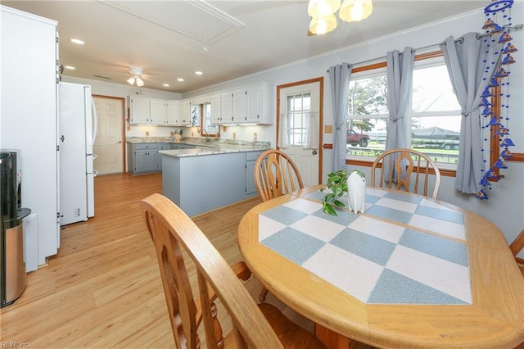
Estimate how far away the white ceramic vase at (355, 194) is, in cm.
114.5
